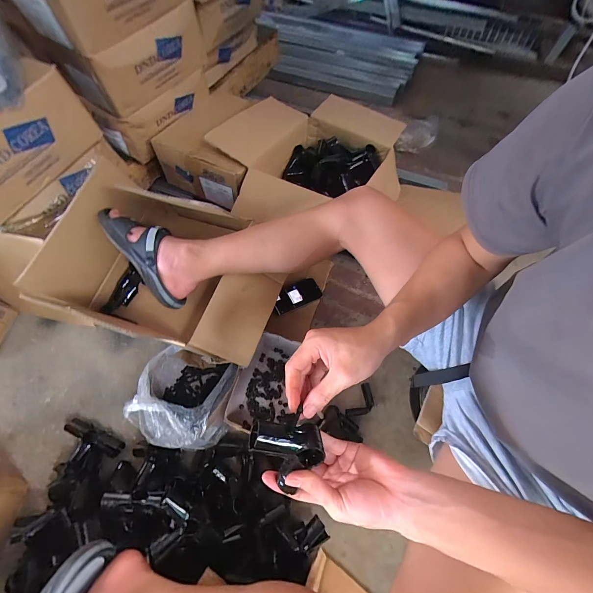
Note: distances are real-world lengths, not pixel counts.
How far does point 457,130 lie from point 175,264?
1174mm

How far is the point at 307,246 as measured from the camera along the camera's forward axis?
568 millimetres

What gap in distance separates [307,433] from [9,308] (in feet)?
2.91

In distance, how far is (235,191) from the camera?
0.78m

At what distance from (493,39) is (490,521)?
1.78m

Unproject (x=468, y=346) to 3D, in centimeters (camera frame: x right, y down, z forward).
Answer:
(28.5, 8.2, 47.7)

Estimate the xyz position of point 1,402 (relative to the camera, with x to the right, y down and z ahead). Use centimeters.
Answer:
(-71.0, 25.6, 69.3)

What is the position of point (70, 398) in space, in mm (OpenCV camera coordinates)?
(-540, 243, 688)

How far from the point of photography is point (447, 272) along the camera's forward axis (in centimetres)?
38.8

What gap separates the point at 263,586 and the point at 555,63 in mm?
1962

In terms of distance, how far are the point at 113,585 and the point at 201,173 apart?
2.726 ft

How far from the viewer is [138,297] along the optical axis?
697 millimetres

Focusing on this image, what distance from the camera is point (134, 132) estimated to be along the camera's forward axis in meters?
0.79

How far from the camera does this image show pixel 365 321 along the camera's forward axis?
794 mm

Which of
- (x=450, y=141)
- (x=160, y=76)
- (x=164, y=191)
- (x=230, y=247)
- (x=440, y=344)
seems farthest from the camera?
(x=450, y=141)

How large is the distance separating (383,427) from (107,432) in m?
0.63

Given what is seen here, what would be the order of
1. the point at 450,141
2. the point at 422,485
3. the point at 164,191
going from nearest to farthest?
1. the point at 422,485
2. the point at 164,191
3. the point at 450,141

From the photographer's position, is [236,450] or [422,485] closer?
[422,485]

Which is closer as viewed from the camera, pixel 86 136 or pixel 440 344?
pixel 440 344

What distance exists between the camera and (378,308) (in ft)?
2.62

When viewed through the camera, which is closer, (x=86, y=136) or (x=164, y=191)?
(x=86, y=136)

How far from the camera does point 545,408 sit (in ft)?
0.97

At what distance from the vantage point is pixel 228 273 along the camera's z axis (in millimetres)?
604
